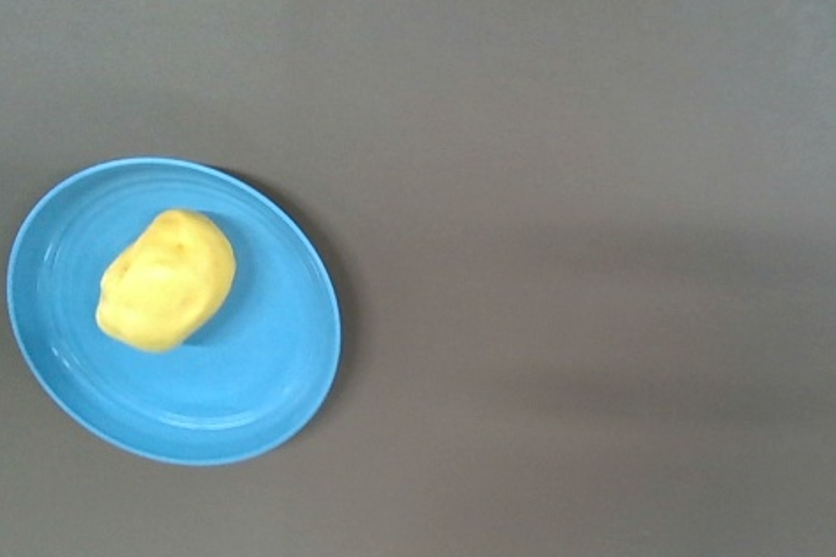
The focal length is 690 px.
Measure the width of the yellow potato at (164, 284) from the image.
approx. 5.9 centimetres
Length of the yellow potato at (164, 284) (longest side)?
approx. 8.7 centimetres
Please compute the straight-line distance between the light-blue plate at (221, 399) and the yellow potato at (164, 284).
approx. 10.1 centimetres
